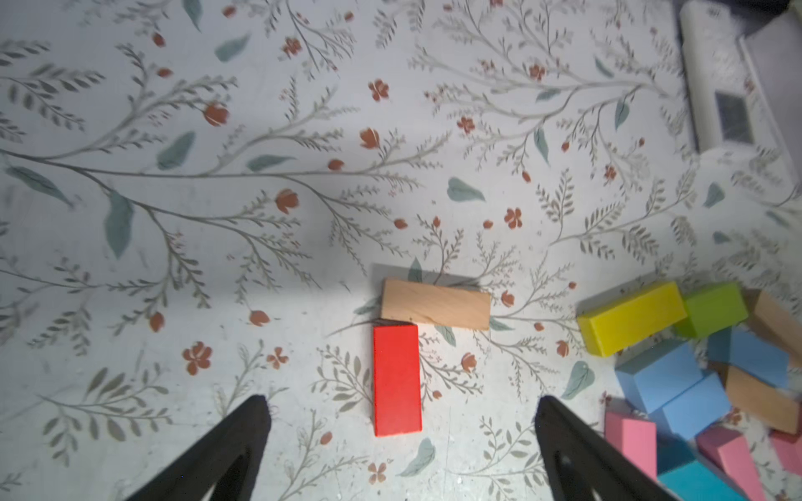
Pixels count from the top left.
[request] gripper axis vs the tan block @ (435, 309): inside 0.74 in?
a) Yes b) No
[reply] b
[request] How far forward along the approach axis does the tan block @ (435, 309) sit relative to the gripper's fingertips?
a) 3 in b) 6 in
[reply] a
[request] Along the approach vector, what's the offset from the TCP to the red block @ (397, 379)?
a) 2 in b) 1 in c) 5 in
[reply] a
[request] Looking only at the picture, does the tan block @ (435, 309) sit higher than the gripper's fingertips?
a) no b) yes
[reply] b
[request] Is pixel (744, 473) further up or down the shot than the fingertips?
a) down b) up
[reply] a
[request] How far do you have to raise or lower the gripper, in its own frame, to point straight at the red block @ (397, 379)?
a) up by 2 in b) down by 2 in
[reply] b
